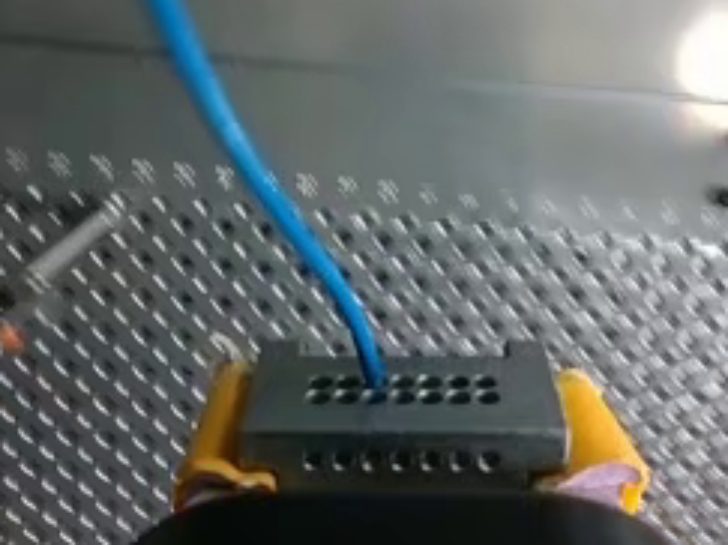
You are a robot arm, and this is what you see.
Prompt: Estimate how far from the lens point (387, 4) is. I need it in inches.
Response: 16.4

Prompt: Estimate how far from the lens point (112, 43) is. I need it in inches.
Response: 16.7

Prompt: Estimate how far from the lens point (408, 55) is. I need it in inches.
Response: 16.6

Prompt: Estimate how far from the lens point (115, 531) is. I need it in inches.
Response: 19.8

Prompt: Estimate how far from the lens point (340, 10) is. I need it in inches.
Response: 16.4

